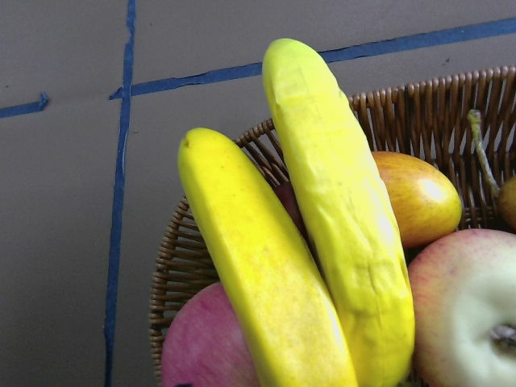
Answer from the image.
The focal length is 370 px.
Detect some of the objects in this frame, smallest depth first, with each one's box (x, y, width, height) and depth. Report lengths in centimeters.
1. yellow banana: [178, 128, 179, 259], 13.8 cm
2. yellow banana: [262, 39, 152, 348], 14.7 cm
3. pink apple: [409, 229, 107, 158], 14.8 cm
4. pink apple: [161, 282, 99, 105], 16.5 cm
5. brown wicker basket: [149, 66, 367, 319], 20.5 cm

